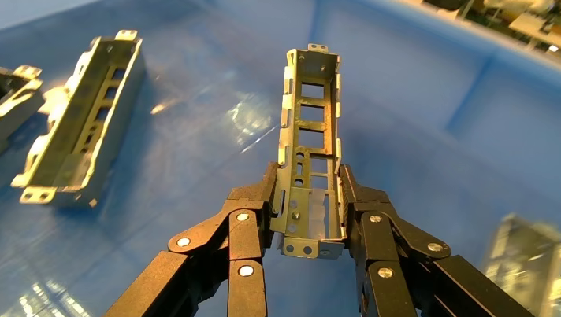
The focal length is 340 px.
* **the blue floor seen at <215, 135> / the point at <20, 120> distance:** 13 cm
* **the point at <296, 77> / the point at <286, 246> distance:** 10 cm
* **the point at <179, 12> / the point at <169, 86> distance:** 12 cm
